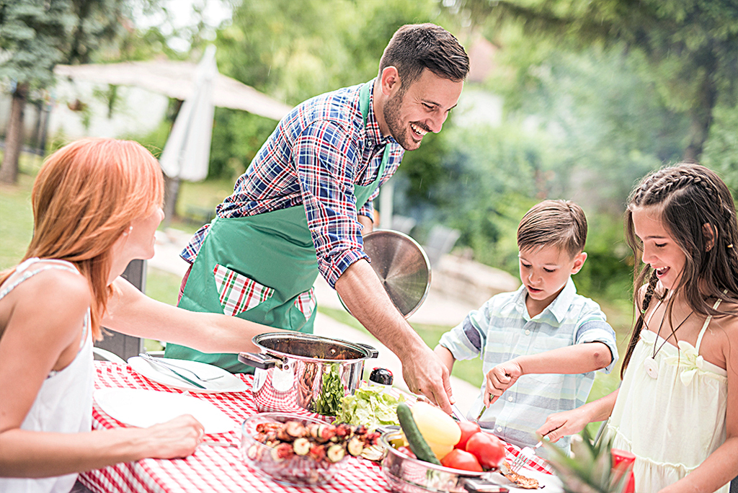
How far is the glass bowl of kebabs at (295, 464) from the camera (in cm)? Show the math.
Edges: (241, 443), (349, 456)
Physical span across the view ≈ 22.7 cm
Span in the image = √((349 − 241)² + (456 − 443)²) = 109 px
Focal length ≈ 600 px
Distance = focal length × physical span / span in the image = 600 × 22.7 / 109 = 125.0 cm
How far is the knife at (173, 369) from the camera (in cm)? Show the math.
Edges: (139, 354), (206, 388)
Physical span across the view ≈ 22.3 cm
Span in the image = √((206 − 139)² + (388 − 354)²) = 75 px
Distance = focal length × physical span / span in the image = 600 × 22.3 / 75 = 178.4 cm
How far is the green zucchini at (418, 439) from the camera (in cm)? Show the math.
Edges: (399, 403), (432, 463)
Physical span across the view ≈ 14.1 cm
Span in the image = √((432 − 399)² + (463 − 403)²) = 68 px
Distance = focal length × physical span / span in the image = 600 × 14.1 / 68 = 124.4 cm
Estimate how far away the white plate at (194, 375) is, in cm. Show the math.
Edges: (130, 366), (245, 383)
Physical span across the view ≈ 35.0 cm
Span in the image = √((245 − 130)² + (383 − 366)²) = 116 px
Distance = focal length × physical span / span in the image = 600 × 35.0 / 116 = 181.0 cm
